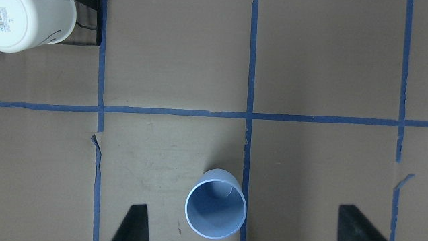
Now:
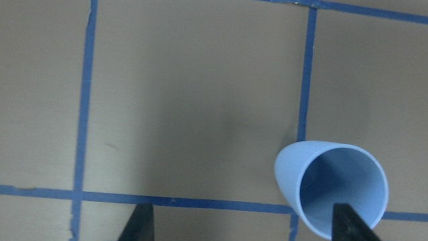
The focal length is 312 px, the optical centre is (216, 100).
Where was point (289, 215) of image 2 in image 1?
[397, 126]
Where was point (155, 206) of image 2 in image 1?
[301, 122]
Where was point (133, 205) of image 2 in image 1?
[287, 122]
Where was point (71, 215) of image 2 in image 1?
[246, 129]
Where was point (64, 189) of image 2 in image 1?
[241, 112]
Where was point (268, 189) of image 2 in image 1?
[381, 109]
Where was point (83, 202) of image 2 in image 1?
[253, 120]
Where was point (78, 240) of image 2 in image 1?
[250, 146]
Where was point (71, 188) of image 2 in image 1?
[245, 111]
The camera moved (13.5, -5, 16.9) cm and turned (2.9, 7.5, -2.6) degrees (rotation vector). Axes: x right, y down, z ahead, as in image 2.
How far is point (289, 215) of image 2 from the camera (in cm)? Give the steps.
Same point in image 1: (397, 126)
Lens distortion: small
Corrected for the turn = (397, 126) rotated by (-2.9, -7.5, 2.6) degrees = (345, 147)
Disparity in y = 147 - 215 = -68 px
Pixels from centre = 147 - 100 = 47 px
Depth = (focal length * move down - pixels from centre * move ahead) / disparity = (312 * (-5) - 47 * 16.9) / (-68) = (-1560 - 794.3) / (-68) = -2354.3 / (-68) = 34.6 cm
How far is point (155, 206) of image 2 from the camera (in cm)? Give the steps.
Same point in image 1: (301, 122)
Lens distortion: small
Corrected for the turn = (301, 122) rotated by (-2.9, -7.5, 2.6) degrees = (257, 140)
Disparity in x = 257 - 155 = 102 px
Pixels from centre = 257 - 216 = 41 px
Depth = (focal length * move right - pixels from centre * move ahead) / disparity = (312 * 13.5 - 41 * 16.9) / 102 = (4212 - 692.9) / 102 = 3519.1 / 102 = 34.5 cm
